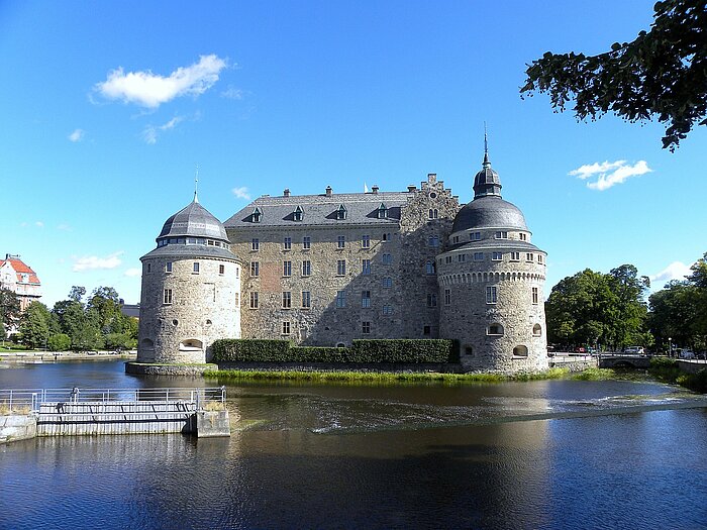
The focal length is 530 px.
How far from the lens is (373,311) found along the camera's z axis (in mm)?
49156

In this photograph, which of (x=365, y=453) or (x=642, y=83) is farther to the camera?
(x=365, y=453)

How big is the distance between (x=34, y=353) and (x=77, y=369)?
21.9 m

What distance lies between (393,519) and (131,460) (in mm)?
8701

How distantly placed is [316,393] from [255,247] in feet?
77.0

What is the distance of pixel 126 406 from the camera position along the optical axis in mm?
20203

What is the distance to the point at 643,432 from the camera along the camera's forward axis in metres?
20.4

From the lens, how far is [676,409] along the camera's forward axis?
2567cm

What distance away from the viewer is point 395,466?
50.2 ft

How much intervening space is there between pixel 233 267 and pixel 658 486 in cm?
3997

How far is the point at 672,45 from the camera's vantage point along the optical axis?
9.71 metres

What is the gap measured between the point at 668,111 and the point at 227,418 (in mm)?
16463

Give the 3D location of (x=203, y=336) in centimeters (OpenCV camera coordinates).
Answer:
(-1291, 617, 4531)

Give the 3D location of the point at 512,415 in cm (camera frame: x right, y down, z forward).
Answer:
(718, 680, 2377)

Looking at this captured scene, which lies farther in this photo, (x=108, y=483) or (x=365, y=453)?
(x=365, y=453)

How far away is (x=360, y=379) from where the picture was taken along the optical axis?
40.3 metres

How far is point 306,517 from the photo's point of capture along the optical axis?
11.5 m

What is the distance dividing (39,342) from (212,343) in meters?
40.9

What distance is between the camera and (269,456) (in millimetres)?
16281

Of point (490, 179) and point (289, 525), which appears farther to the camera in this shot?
point (490, 179)

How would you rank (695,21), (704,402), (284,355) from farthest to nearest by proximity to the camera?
(284,355) → (704,402) → (695,21)

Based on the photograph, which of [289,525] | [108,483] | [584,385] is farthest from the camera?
[584,385]

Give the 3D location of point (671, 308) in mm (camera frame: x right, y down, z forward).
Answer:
(37706, 5155, 62469)
